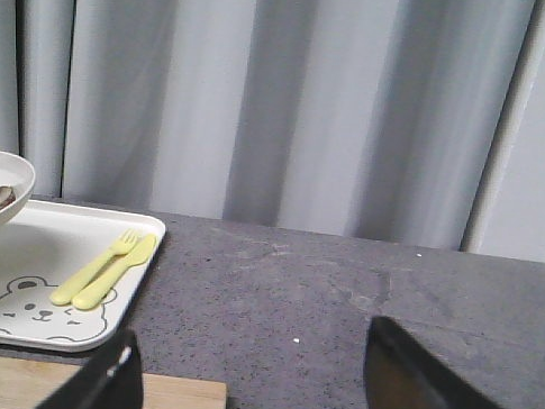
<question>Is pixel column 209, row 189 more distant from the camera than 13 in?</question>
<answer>Yes.</answer>
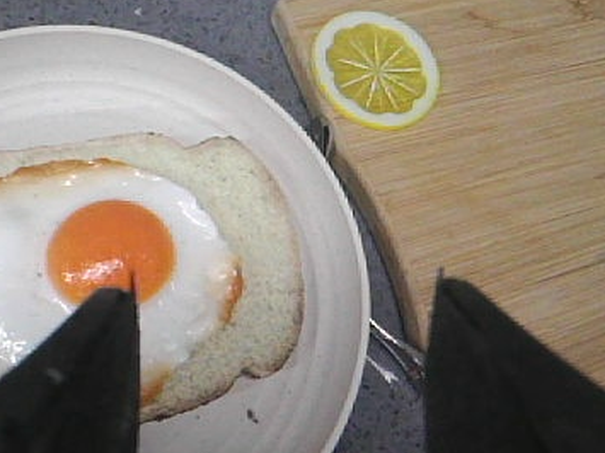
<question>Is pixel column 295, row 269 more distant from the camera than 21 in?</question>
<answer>No.</answer>
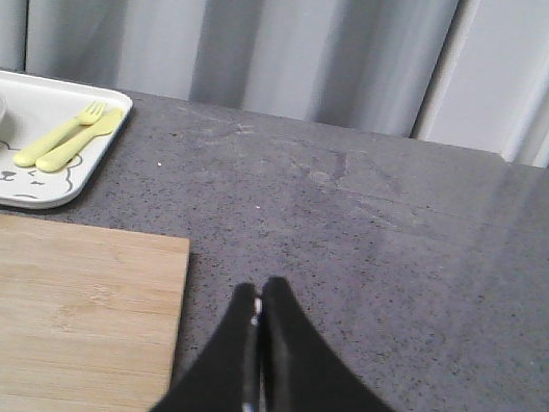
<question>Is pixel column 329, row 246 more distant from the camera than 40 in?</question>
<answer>No.</answer>
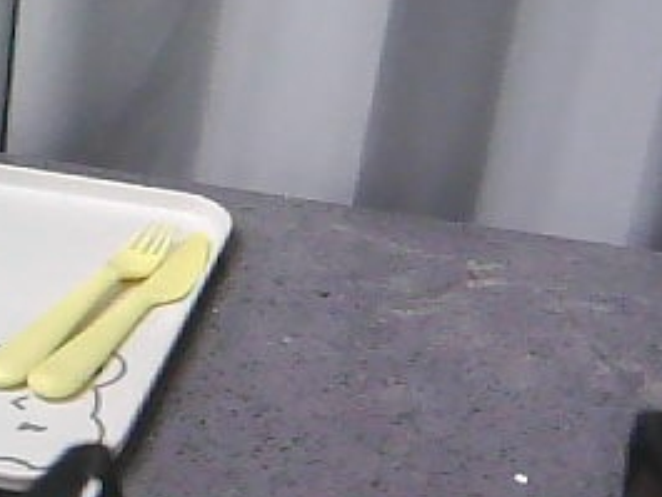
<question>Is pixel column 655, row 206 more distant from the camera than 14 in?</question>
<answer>Yes.</answer>
